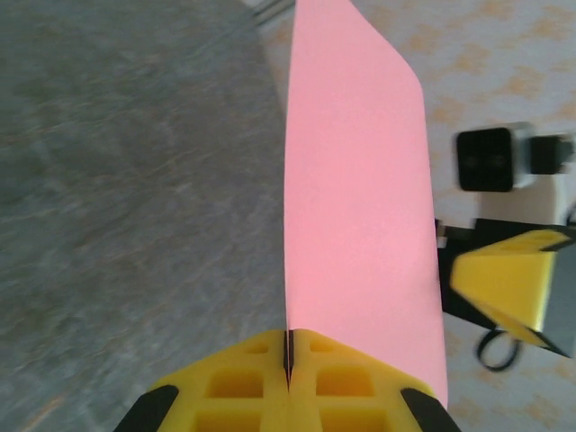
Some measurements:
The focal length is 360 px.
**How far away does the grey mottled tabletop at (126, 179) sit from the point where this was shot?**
33.0 centimetres.

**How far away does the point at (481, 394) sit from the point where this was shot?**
65.1 centimetres.

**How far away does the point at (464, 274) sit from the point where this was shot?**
16.0 centimetres.

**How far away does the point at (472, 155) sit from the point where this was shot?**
23.5 centimetres.

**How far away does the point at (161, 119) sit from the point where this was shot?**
39.4 centimetres.

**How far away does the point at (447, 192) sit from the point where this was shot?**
66.3 centimetres.

